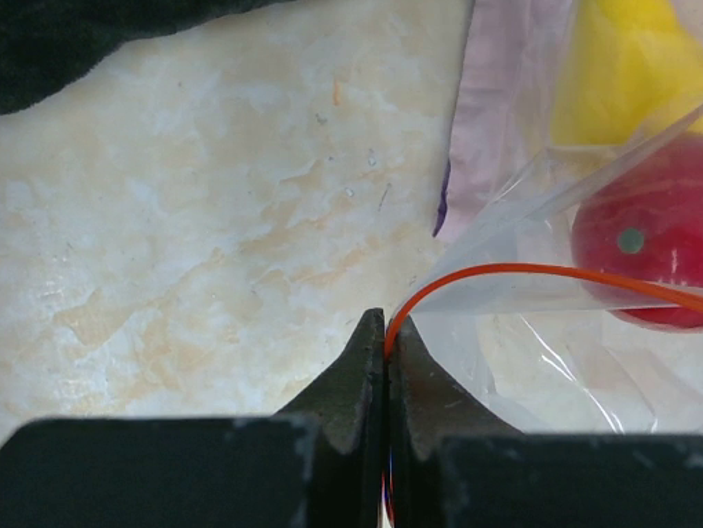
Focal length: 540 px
camera depth of pixel <91, 21> ... 25 centimetres
viewer distance to pixel <352, 392> ... 9 centimetres
pixel <534, 102> distance to camera ... 31 centimetres
Euclidean pixel <91, 21>–pixel <337, 3> ... 14 centimetres
pixel <337, 3> depth ... 32 centimetres
pixel <236, 138> observed depth ... 32 centimetres
Euclidean distance pixel <534, 102> to pixel <454, 217> ... 8 centimetres
